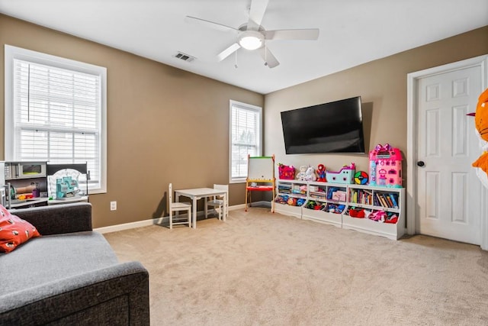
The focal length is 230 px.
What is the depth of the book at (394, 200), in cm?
313.1
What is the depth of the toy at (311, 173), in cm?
417.2
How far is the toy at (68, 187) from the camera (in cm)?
252.0
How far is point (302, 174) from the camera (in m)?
4.35
